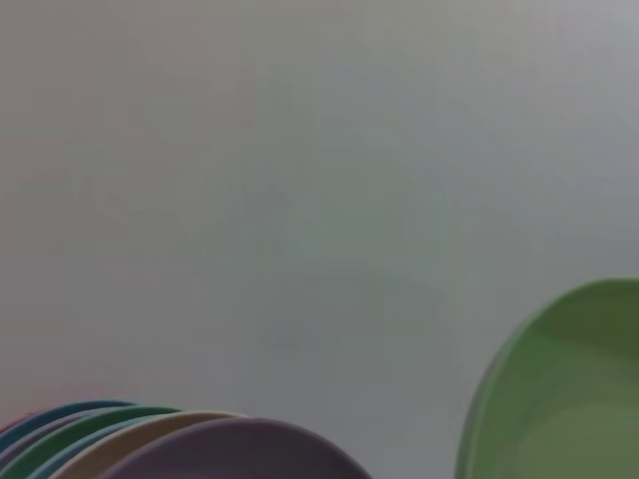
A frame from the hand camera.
### I'd like the distance from the camera to the point at 33,181. Measure in cm.
39.3

### Can you tell how far the point at 612,236 is from the camera? Measure in cm.
43.4

### what is distance between the point at 33,181 and the point at 612,236
Measure in cm.
39.4

### Please report the distance between the lens and the point at 344,65. Measure in cm.
41.8

### depth from camera for the point at 299,20
Measure in cm.
41.8

### Give me the depth of the point at 499,263. Measure in cm.
41.6

